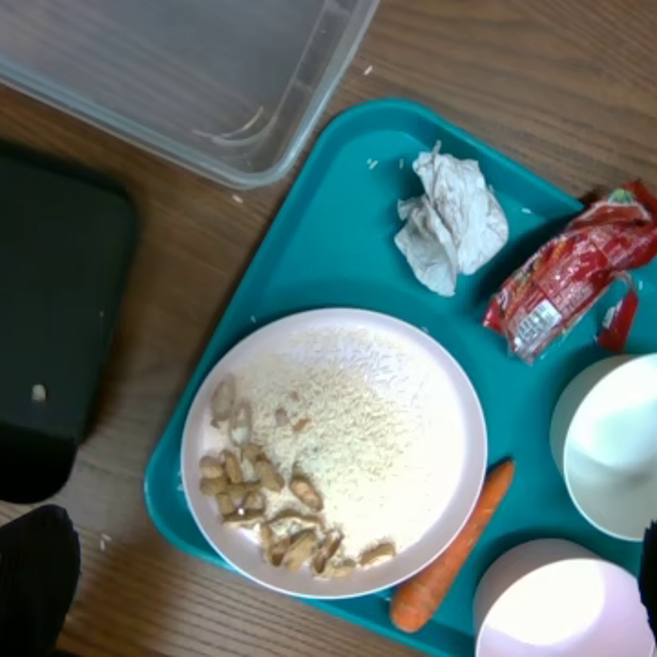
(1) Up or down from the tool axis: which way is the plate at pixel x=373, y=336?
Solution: Down
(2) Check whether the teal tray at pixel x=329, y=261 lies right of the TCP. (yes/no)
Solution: No
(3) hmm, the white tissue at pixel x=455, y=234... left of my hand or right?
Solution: Right
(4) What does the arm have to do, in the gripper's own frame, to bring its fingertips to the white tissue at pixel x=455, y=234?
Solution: Right: 0.052 meters, down: 0.025 meters, forward: 0.246 meters
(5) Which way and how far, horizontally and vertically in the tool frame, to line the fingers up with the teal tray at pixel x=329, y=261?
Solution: Left: 0.019 meters, down: 0.048 meters
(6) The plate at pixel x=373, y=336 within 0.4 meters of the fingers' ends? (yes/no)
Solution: Yes
